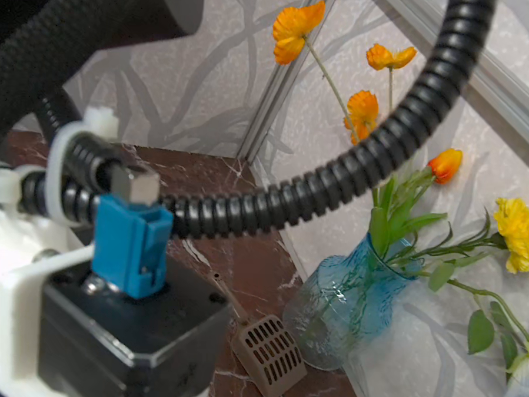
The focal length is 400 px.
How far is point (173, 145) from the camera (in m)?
0.799
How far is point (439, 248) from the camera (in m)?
0.470
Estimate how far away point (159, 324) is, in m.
0.078
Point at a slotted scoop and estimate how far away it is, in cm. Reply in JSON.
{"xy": [266, 348], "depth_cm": 54.6}
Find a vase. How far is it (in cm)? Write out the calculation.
Position in the image: (340, 309)
Edges: (313, 272), (385, 329)
Size in the image = sqrt((385 - 313)**2 + (329 - 272)**2) = 92 px
Real size ~ 11.9 cm
Depth = focal length * real size / size in the image = 400 * 11.9 / 92 = 51.7 cm
